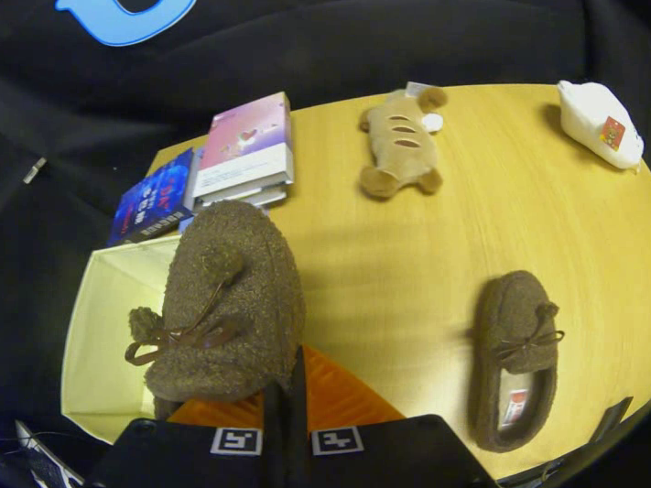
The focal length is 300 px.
From the viewpoint of this photo, the fuzzy brown shoe @ (232,300) is 126 millimetres away.
From the viewpoint of this photo, the blue book @ (154,204) is 496 millimetres away.
From the viewpoint of this photo, the open cream storage box @ (99,328) is 304 millimetres away.
From the viewpoint of this photo, the spot at (464,160) is 436 millimetres away.
